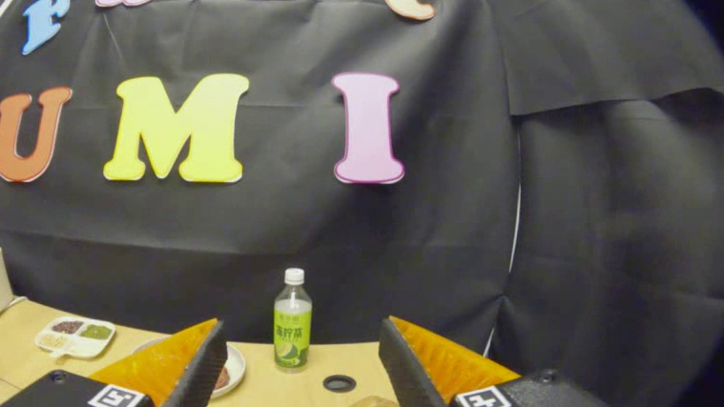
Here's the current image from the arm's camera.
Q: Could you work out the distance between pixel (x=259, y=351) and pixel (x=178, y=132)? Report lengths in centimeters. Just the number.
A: 55.2
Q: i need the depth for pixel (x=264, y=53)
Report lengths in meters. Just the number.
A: 0.624
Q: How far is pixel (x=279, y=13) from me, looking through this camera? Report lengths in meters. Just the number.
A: 0.621
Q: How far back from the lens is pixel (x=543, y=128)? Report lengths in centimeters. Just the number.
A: 68.4
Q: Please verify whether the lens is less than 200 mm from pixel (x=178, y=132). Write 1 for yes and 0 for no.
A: 0
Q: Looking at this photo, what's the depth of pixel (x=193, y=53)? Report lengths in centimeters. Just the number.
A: 57.2
